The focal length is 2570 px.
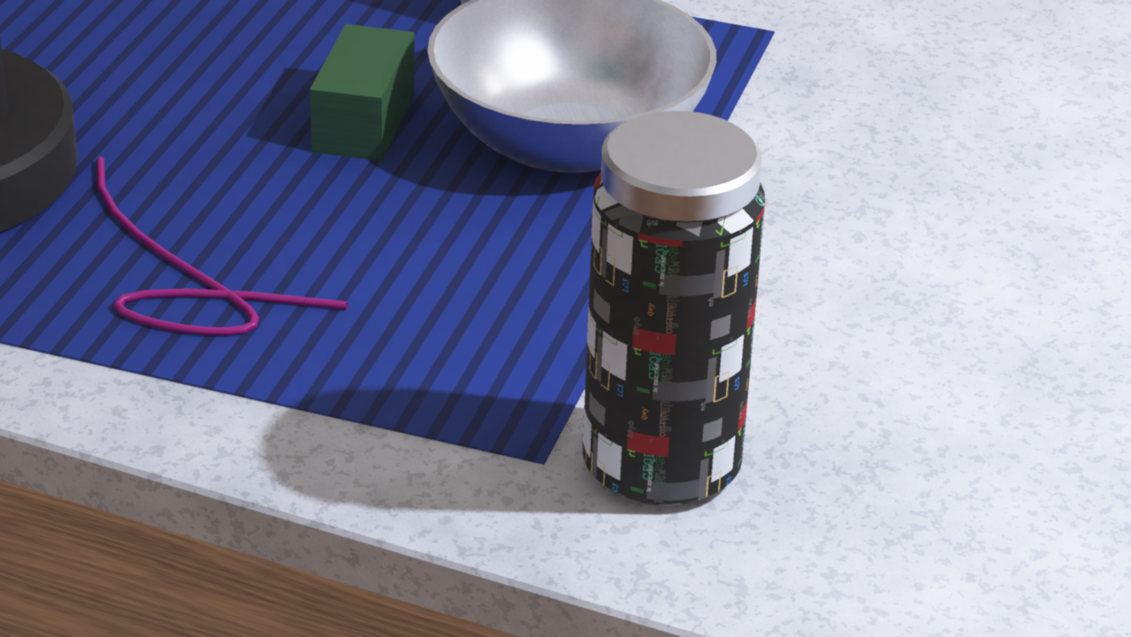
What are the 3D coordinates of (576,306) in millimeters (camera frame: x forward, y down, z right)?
(1161, -5, 5)

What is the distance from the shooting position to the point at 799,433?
3.579 ft

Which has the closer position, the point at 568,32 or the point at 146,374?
the point at 146,374

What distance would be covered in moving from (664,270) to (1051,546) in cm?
20.1

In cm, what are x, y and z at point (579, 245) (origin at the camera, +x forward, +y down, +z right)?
(120.2, -3.4, 0.7)

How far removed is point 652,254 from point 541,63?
356mm

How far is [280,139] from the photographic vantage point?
127.2cm

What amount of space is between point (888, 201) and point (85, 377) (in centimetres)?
39.7

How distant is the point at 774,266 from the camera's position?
1195 mm

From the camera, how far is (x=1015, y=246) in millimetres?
1215

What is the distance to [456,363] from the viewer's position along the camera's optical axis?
1.123m

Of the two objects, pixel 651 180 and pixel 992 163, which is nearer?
pixel 651 180

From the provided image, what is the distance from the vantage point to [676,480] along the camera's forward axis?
1.034 metres

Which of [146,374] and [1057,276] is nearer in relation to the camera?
[146,374]

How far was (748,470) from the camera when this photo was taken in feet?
3.509

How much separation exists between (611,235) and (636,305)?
30 mm

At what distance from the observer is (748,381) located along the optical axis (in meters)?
1.037
